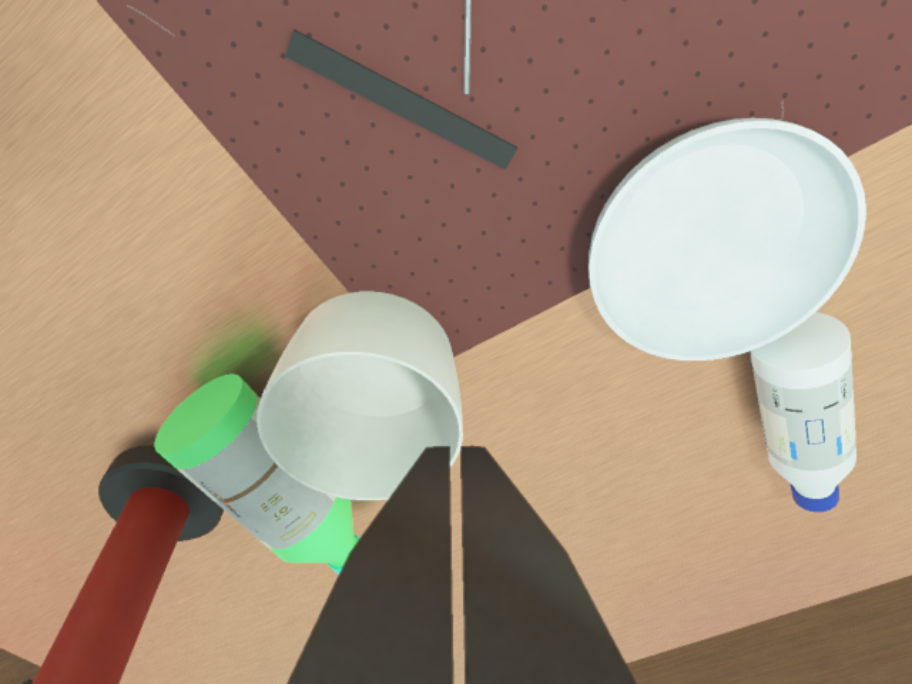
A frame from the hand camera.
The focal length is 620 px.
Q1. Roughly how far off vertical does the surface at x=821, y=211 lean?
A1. Roughly 49 degrees

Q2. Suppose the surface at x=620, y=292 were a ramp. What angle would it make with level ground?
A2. Roughly 40 degrees

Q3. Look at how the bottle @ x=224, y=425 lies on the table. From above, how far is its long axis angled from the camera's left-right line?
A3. Roughly 62 degrees

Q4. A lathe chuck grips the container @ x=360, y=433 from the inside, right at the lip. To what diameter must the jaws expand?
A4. Roughly 0.112 metres

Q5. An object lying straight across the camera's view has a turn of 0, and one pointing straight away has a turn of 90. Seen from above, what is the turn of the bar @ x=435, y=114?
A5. Roughly 27 degrees

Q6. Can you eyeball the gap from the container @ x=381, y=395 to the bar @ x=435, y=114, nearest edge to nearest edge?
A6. Roughly 0.098 metres

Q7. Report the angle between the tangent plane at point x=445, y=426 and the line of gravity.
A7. Roughly 5 degrees

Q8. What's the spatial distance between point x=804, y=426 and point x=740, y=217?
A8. Roughly 0.135 metres

